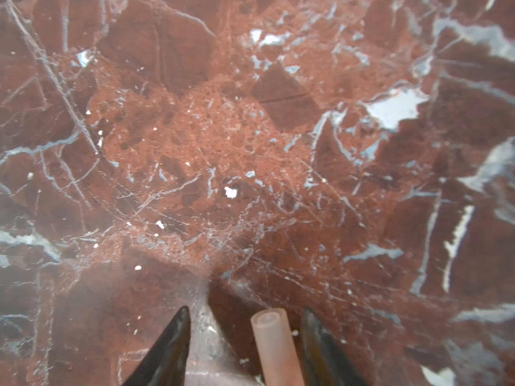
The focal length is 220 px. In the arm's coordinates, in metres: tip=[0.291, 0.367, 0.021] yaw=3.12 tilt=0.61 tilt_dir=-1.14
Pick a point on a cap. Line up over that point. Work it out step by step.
Cap: pixel (273, 347)
Spot straight below the gripper: (246, 307)
Error right in the picture ≈ 0.014 m
Error up in the picture ≈ -0.010 m
Picture right, in the arm's axes = (cos(yaw), sin(yaw)) = (cos(3.12), sin(3.12)) = (-1.000, 0.022)
Picture up, in the arm's axes = (-sin(yaw), cos(yaw)) = (-0.022, -1.000)
Move = error right × picture right + error up × picture up = 0.014 × (-1.000, 0.022) + (-0.010) × (-0.022, -1.000) = (-0.014, 0.010) m
Target = tip + move = (0.291, 0.367) + (-0.014, 0.010) = (0.277, 0.377) m
Distance to move = √((-0.014)² + 0.010²) = 0.017 m
Lined up to begin with (within 0.02 m)? 0.017 < 0.02, so yes
